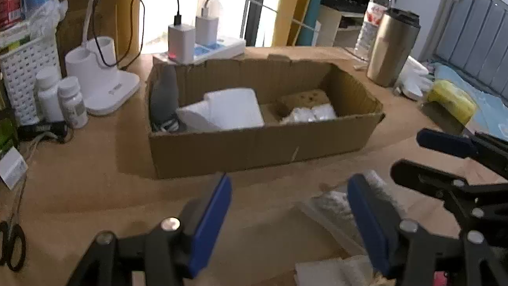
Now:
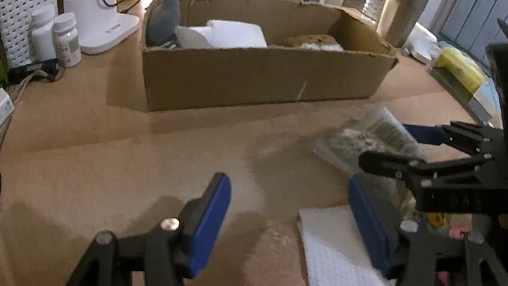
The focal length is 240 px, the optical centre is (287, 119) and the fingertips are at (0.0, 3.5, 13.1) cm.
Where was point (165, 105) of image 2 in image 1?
[172, 175]
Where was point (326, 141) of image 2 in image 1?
[315, 201]
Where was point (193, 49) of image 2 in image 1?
[194, 133]
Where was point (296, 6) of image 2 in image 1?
[287, 65]
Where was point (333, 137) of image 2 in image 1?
[321, 197]
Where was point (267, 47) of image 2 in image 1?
[260, 124]
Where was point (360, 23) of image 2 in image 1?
[349, 76]
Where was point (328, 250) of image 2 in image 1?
out of view
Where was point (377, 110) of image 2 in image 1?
[365, 169]
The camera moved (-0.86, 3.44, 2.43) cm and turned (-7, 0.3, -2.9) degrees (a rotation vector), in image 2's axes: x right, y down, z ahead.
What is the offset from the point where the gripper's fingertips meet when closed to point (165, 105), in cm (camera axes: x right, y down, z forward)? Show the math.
Same point in image 1: (172, 175)
Lens distortion: too large to triangulate
Depth by eye ≈ 19.1 cm
Right of the camera ≈ -10.7 cm
Down from the camera ≈ -1.2 cm
From the fingertips = (right, down, depth) − fingertips = (-10.7, -1.2, 19.1) − (0.0, 3.5, 13.1) = (-10.7, -4.7, 6.0) cm
Is that point where the fingertips would close? no
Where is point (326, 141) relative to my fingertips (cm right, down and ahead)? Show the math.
Same point in image 1: (315, 201)
Lens distortion: too large to triangulate
Depth by eye ≈ 20.6 cm
Right of the camera = (x − centre x) × depth / focal length = (326 − 287) × 20.6 / 240 = 3.3 cm
Down from the camera = (y − centre y) × depth / focal length = (141 − 119) × 20.6 / 240 = 1.9 cm
From the fingertips = (right, down, depth) − fingertips = (3.3, 1.9, 20.6) − (0.0, 3.5, 13.1) = (3.3, -1.6, 7.5) cm
Is that point where the fingertips would close? no
